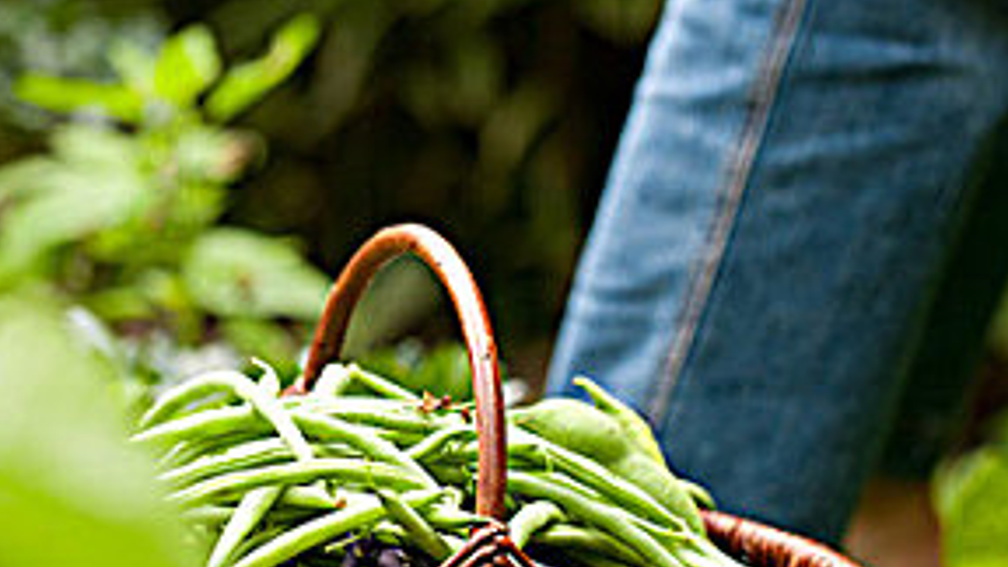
depth at the green bean at <295, 477> = 1.22 m
est. distance the basket handle at <467, 323> to the pile of green beans at <425, 491> = 0.08 m
sensor-to-basket handle distance = 1.19 m
